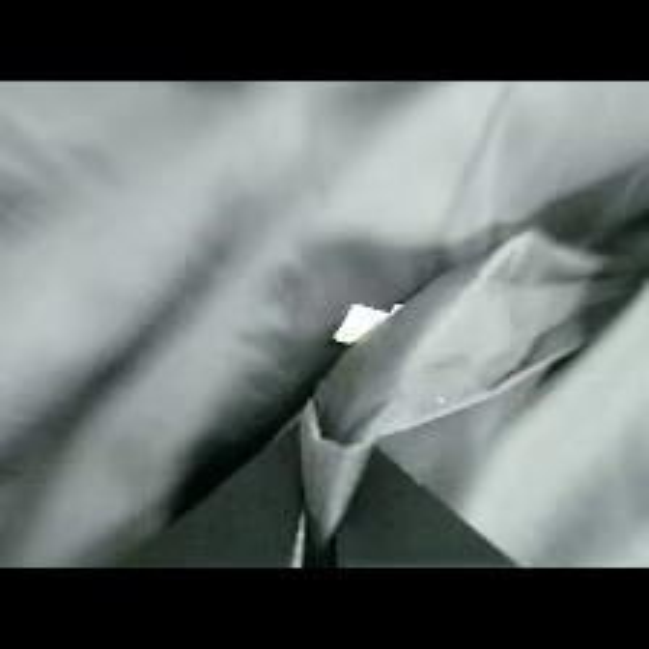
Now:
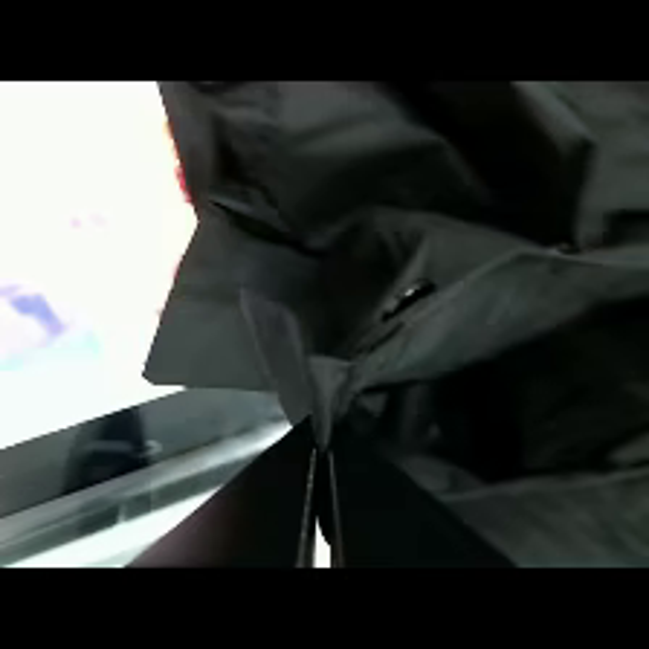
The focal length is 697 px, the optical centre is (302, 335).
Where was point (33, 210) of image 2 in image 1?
out of view
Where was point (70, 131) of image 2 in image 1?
out of view
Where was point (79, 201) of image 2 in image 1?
out of view
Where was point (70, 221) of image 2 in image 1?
out of view
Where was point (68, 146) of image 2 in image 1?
out of view
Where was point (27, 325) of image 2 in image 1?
out of view
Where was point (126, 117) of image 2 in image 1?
out of view
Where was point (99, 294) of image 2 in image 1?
out of view
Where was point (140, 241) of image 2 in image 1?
out of view
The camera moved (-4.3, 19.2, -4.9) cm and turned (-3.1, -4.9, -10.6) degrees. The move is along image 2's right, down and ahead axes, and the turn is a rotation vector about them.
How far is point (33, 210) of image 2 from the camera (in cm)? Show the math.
Same point in image 1: out of view, so can't triangulate
Estimated depth ≈ 30.5 cm
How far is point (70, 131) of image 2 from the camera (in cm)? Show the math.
Same point in image 1: out of view, so can't triangulate
Estimated depth ≈ 29.9 cm
